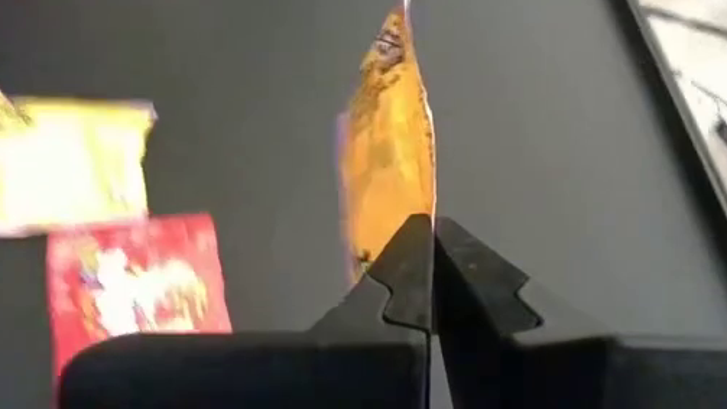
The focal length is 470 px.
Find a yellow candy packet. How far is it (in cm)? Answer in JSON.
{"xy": [55, 148], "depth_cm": 22.6}
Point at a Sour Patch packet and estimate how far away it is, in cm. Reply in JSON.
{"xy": [135, 279], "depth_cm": 22.2}
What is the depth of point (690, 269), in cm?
38.8
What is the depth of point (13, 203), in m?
0.213
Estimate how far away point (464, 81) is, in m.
0.379
